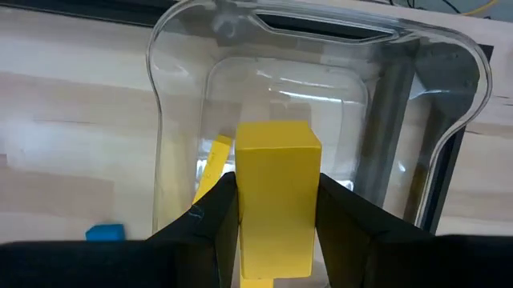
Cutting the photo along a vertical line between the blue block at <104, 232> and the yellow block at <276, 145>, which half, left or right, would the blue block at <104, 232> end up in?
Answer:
left
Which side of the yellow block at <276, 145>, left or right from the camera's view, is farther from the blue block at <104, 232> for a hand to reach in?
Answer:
right
